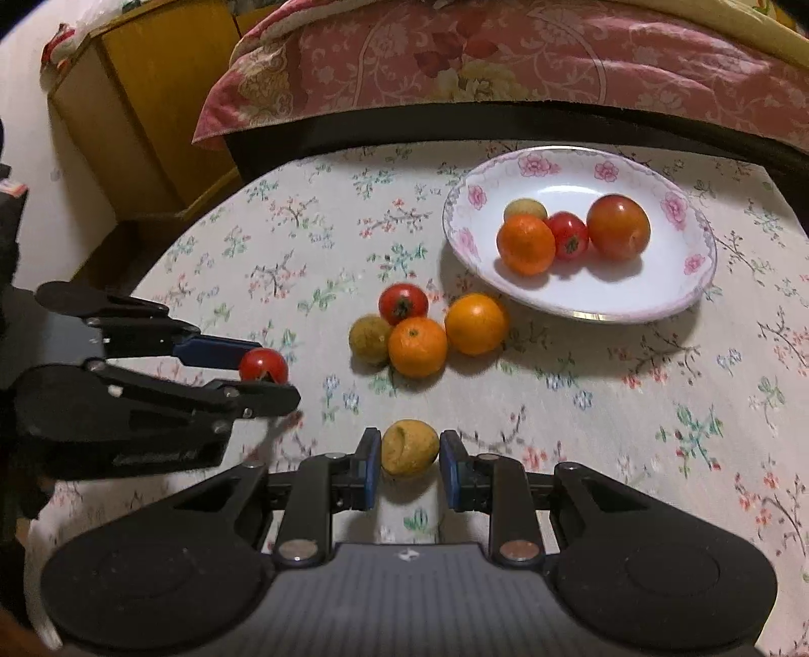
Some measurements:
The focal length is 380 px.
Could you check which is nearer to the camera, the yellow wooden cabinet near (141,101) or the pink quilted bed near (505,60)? From the camera's viewpoint, the closer of the yellow wooden cabinet near (141,101) and the pink quilted bed near (505,60) is the pink quilted bed.
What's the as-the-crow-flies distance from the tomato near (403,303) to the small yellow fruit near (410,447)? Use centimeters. As the crow flies, the tomato near (403,303) to the small yellow fruit near (410,447) is 9.3 cm.
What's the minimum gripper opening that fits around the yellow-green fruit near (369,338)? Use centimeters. The estimated width of the yellow-green fruit near (369,338) is 2.2 cm.
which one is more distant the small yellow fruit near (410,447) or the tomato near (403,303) Of the small yellow fruit near (410,447) and the tomato near (403,303), the more remote from the camera is the tomato.
